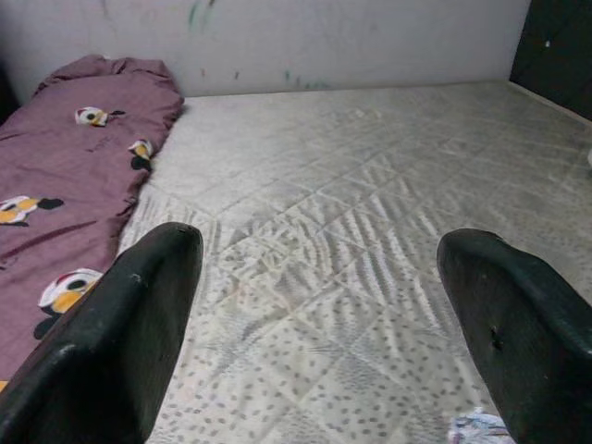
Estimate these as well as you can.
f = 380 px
Which has the lower depth value, point column 105, row 115 or point column 554, row 164? Reply in plain English.
Answer:
Point column 554, row 164, it seems.
how far away is the paper at column 476, row 428 from the camera in this shot
Give it in cm. Reply in plain English.
Answer:
Looks like 39.7 centimetres.
Does point column 218, row 125 appear closer to the camera than point column 231, row 327 in this picture?
Answer:
No
Tell me how far into the scene point column 18, row 246 sits, measured from the camera. Give it in cm. Reply in plain English.
Answer:
It's roughly 63.9 centimetres from the lens.
Using depth, how far is point column 554, row 164 from the paper at column 476, row 428, in cm? Reply in plain English.
Answer:
Looks like 73.7 centimetres.
How far from the camera would you say point column 43, row 327 is, in cm? Reply in plain English.
Answer:
It's about 50.4 centimetres away.
